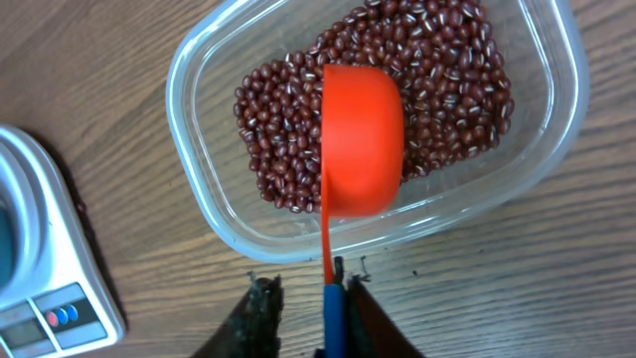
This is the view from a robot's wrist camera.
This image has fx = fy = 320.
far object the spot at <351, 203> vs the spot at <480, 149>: the spot at <480, 149>
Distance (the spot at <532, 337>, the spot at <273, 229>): 16.6 centimeters
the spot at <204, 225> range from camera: 24.4 centimeters
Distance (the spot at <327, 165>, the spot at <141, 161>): 19.6 centimeters
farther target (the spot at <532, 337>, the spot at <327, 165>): the spot at <532, 337>
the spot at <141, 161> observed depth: 25.6 centimeters
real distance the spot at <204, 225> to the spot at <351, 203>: 15.5 centimeters
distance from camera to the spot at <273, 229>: 22.3 centimeters
